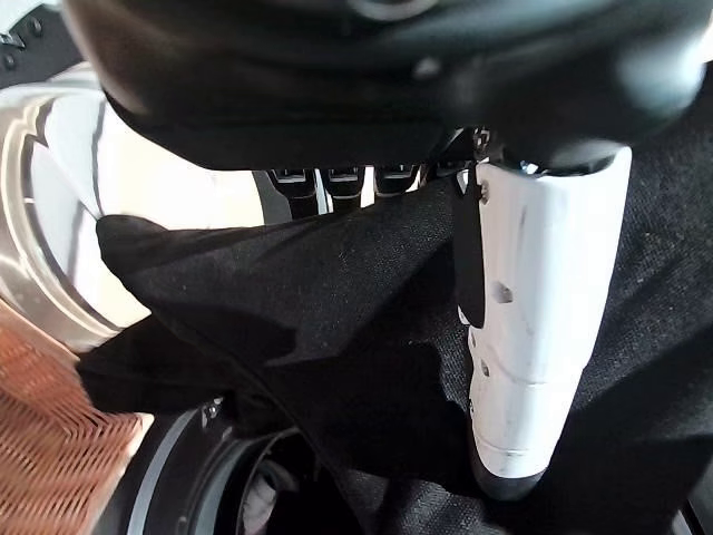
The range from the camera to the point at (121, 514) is 31.0 cm.
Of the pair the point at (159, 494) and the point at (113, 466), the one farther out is the point at (159, 494).
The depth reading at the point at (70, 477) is 29.8 cm.
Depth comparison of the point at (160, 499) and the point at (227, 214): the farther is the point at (160, 499).
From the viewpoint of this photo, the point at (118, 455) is 30.9 cm away.
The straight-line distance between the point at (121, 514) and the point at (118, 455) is 5.2 cm.
